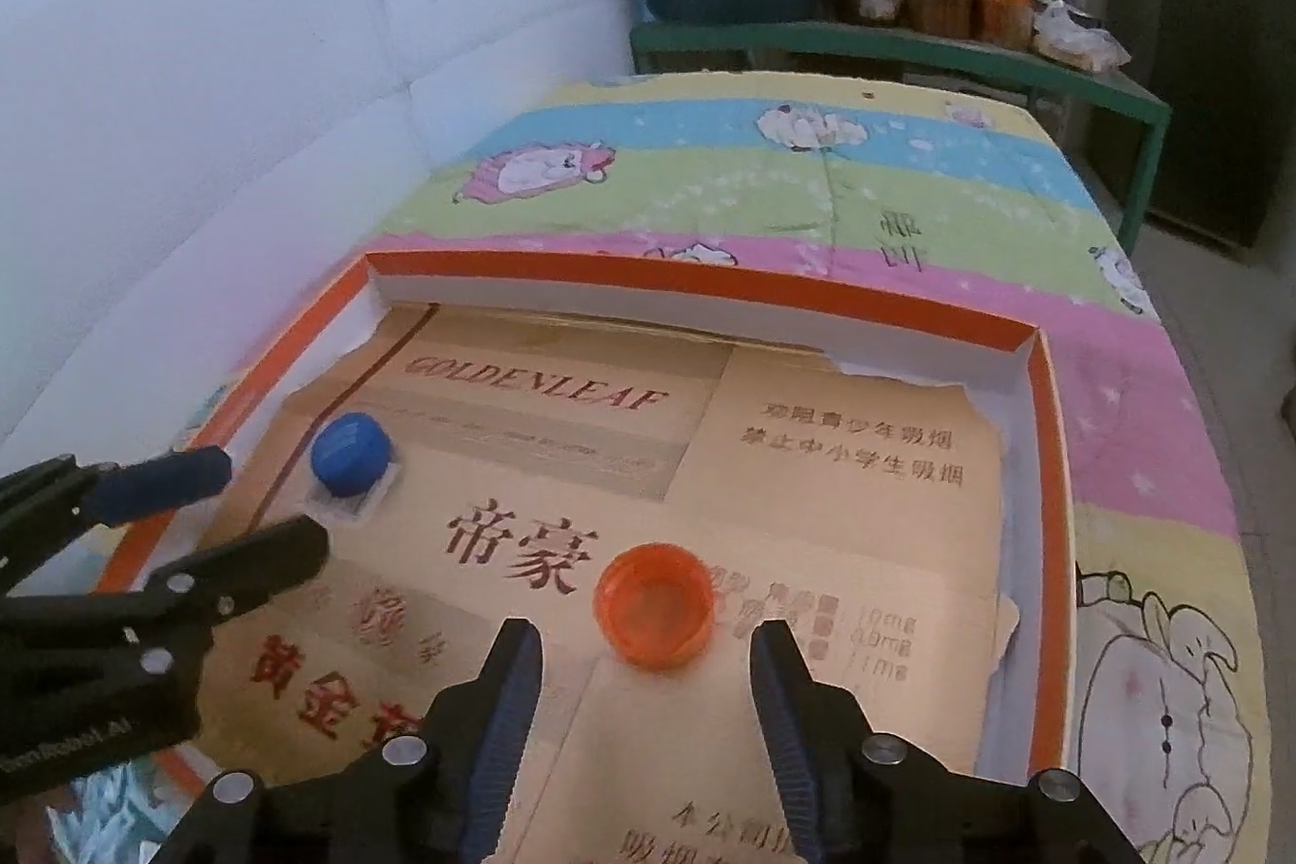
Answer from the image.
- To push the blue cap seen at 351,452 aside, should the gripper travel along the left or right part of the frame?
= left
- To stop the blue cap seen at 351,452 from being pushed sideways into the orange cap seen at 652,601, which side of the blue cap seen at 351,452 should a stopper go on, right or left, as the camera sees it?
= right
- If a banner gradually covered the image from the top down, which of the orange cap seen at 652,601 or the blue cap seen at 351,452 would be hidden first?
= the blue cap
